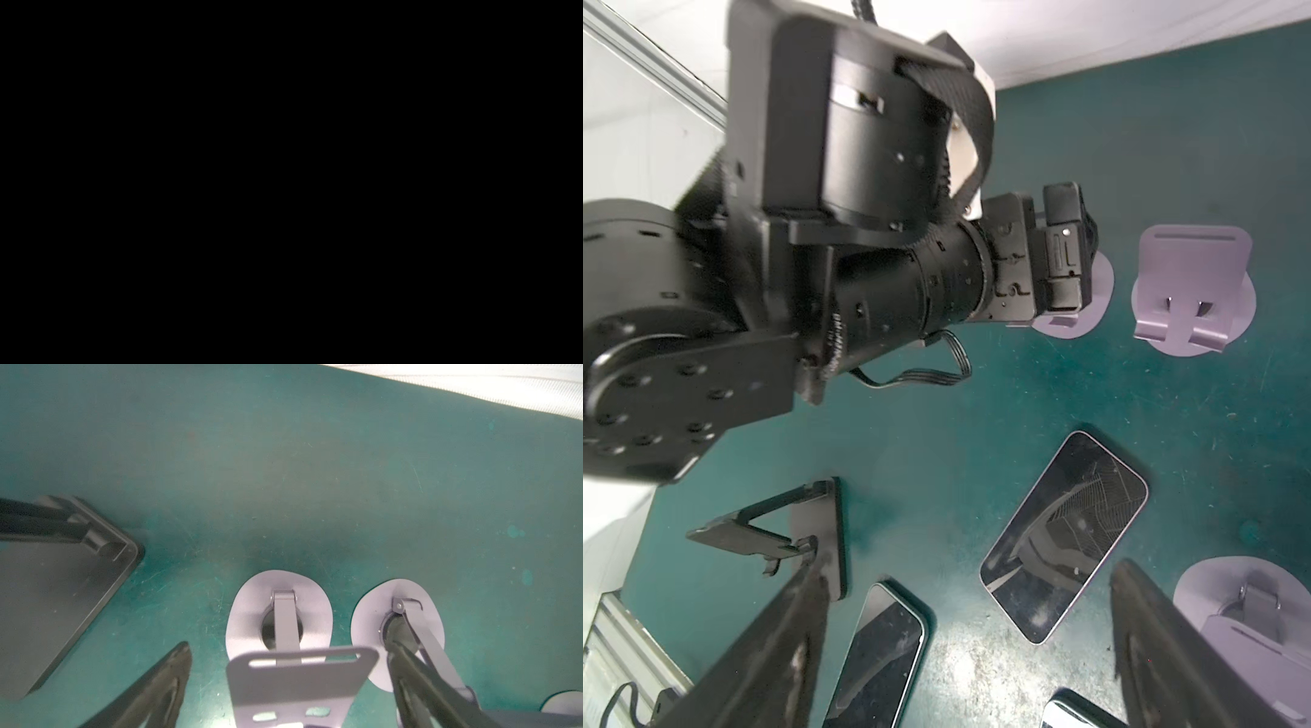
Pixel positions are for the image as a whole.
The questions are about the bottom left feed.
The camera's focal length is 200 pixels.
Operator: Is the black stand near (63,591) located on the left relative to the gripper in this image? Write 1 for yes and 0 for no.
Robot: 1
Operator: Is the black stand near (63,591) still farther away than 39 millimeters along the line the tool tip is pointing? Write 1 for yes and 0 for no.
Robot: 1
